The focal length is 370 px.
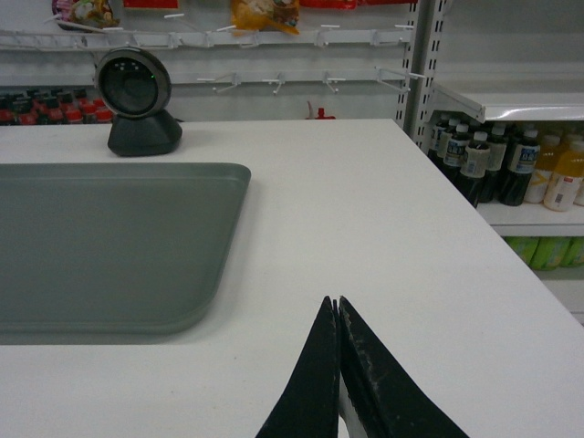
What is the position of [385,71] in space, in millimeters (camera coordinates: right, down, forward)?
(258, -464, 1104)

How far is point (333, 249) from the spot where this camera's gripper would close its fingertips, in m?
0.221

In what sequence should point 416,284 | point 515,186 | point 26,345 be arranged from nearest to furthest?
1. point 26,345
2. point 416,284
3. point 515,186

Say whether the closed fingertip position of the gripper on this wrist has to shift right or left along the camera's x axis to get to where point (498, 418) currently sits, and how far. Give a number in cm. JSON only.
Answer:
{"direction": "right", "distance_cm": 9.4}

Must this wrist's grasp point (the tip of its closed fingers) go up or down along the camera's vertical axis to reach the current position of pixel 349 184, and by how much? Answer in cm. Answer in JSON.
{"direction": "up", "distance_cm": 7.1}

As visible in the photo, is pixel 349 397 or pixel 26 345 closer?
pixel 349 397

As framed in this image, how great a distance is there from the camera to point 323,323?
0.284ft

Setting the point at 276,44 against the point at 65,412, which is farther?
the point at 276,44

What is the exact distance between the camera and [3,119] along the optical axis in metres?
0.921

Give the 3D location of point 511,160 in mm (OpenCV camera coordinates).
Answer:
(571, -175, 986)

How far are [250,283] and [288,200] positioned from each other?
14.5cm

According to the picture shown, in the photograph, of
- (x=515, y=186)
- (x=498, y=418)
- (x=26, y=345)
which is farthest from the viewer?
(x=515, y=186)

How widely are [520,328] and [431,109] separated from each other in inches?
40.71

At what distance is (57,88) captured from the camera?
3.640 feet

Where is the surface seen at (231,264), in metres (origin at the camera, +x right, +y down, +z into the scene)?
(-0.057, 0.032, 0.302)

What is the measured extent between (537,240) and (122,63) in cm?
119.7

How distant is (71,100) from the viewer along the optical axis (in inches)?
41.02

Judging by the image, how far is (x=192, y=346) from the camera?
228 mm

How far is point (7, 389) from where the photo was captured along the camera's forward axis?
0.204 metres

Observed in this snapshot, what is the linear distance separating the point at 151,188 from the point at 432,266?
1.030ft

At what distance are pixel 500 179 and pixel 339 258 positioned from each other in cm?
90.4

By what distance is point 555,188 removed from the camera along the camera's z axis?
978mm

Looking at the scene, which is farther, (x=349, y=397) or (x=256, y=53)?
(x=256, y=53)

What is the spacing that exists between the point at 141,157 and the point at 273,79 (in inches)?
27.23

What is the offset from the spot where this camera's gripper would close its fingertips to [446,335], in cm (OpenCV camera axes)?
(8.6, 4.9, 13.6)

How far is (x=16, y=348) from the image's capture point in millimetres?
228

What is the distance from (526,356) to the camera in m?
0.222
